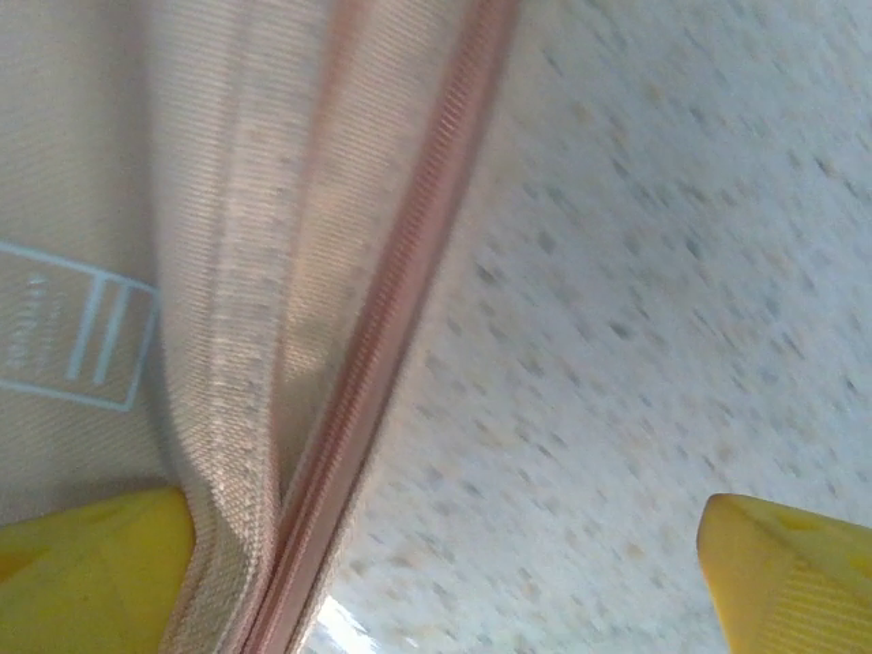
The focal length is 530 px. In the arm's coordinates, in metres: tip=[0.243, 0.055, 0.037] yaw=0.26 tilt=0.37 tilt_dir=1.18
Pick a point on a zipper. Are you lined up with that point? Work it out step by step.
Zipper: pixel (329, 476)
Spot straight below the gripper: (414, 455)
Offset right in the picture ≈ -0.019 m
Offset up in the picture ≈ -0.002 m
Picture right, in the arm's axes = (cos(yaw), sin(yaw)) = (cos(0.26), sin(0.26)) = (0.966, 0.257)
Picture up, in the arm's axes = (-sin(yaw), cos(yaw)) = (-0.257, 0.966)
Move = offset right · picture right + offset up · picture up = -0.019 · (0.966, 0.257) + (-0.002) · (-0.257, 0.966) = (-0.018, -0.007) m
New position = tip + move = (0.243, 0.055) + (-0.018, -0.007) = (0.225, 0.048) m
Distance to move = √((-0.018)² + (-0.007)²) = 0.019 m
Lined up (within 0.02 m)? 0.019 < 0.02, so yes
